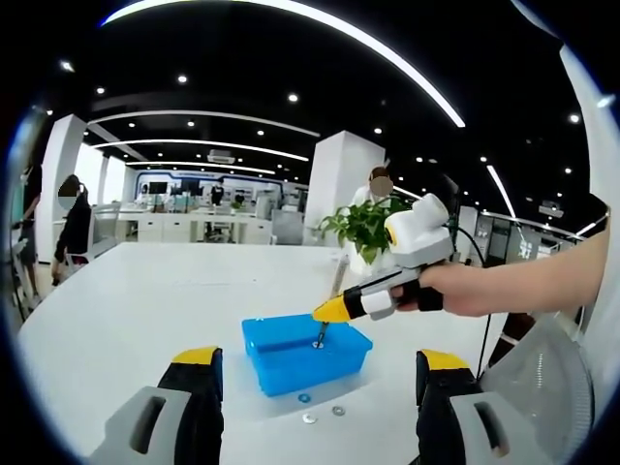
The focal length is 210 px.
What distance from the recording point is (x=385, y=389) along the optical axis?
24.0 cm

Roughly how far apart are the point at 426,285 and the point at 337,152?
3172mm

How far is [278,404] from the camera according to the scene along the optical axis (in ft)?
0.651

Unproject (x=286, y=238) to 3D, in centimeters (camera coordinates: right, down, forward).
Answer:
(-48.6, -19.6, 275.6)

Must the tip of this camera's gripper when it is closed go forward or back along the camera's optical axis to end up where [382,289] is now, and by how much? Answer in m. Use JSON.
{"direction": "forward", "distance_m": 0.092}

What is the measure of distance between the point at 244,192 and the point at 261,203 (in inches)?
74.88

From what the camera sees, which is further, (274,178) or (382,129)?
(274,178)

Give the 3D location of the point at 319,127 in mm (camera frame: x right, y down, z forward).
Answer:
(-48, -2229, 3126)

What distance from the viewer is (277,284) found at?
2.000ft

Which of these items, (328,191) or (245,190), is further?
(245,190)

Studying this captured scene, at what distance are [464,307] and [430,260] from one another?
7.3 centimetres

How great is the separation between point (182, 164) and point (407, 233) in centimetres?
584.6

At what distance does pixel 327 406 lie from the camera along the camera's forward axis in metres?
0.206

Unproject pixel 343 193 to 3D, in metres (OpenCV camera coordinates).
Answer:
(0.326, -0.908, 2.993)

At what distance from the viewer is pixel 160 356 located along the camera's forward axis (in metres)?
0.209

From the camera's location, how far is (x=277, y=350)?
0.995 ft

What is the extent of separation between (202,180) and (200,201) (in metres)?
0.560

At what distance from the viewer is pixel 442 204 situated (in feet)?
0.652

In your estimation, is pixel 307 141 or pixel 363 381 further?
pixel 307 141

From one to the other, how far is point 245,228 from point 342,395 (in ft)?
8.783

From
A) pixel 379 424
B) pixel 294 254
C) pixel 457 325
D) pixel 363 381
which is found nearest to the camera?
pixel 379 424

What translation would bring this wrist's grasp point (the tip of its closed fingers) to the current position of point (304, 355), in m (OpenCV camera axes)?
(-0.032, 0.108, 0.189)

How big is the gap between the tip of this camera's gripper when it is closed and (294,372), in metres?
0.133

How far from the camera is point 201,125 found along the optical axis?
291.2 cm

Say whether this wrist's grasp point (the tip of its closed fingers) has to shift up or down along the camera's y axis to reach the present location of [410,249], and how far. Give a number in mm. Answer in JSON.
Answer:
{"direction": "up", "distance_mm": 62}

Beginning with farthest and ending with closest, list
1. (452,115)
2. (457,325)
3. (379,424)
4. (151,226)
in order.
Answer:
1. (151,226)
2. (452,115)
3. (457,325)
4. (379,424)

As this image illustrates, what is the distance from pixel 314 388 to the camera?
0.773ft
